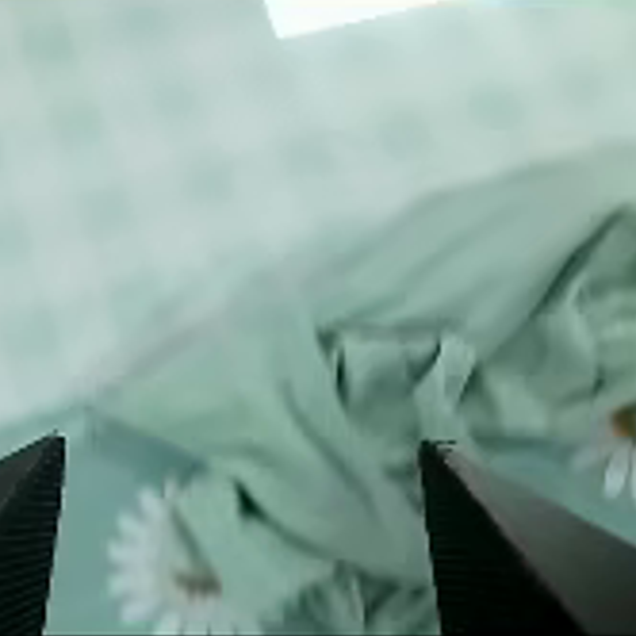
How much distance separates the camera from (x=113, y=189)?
0.65 metres

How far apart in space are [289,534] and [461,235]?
0.25m

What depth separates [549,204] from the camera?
685 mm

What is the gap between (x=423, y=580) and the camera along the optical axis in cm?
57.9

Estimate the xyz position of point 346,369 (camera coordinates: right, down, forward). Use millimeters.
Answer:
(19, 35, 620)

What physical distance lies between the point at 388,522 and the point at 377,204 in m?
0.23

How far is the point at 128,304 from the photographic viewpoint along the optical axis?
0.62 meters

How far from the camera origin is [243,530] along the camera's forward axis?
0.57 metres

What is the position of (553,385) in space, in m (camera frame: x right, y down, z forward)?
(0.159, 0.046, 0.635)

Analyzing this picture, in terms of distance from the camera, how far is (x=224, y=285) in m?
0.63

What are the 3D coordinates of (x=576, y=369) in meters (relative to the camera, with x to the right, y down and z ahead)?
(0.176, 0.035, 0.641)

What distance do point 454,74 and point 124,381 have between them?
1.131 feet

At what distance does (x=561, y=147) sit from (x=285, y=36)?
22.5cm

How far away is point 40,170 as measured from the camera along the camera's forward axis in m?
0.64

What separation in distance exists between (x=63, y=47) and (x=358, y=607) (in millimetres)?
454

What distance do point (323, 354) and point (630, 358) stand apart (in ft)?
0.70

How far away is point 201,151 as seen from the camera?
26.17 inches

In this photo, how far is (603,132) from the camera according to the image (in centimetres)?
71.2
